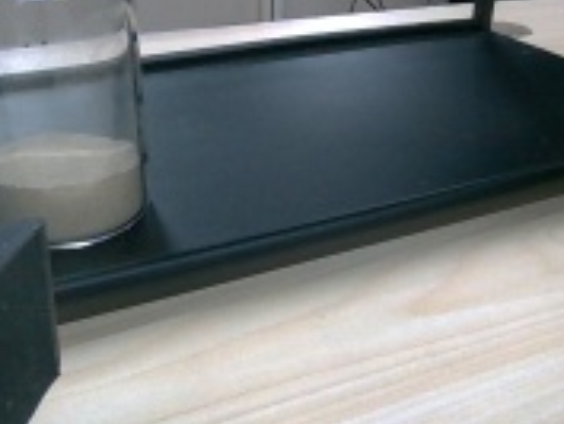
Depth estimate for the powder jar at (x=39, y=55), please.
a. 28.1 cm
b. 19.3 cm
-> b
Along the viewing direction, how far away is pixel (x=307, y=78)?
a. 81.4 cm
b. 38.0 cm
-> b
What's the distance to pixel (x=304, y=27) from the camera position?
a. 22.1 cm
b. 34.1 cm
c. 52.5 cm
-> c
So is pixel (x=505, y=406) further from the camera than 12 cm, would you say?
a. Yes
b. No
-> a
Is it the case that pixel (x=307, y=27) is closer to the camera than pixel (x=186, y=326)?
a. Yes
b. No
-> b
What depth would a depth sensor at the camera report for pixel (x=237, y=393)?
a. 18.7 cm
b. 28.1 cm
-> a
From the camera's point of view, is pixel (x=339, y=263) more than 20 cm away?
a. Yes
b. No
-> a
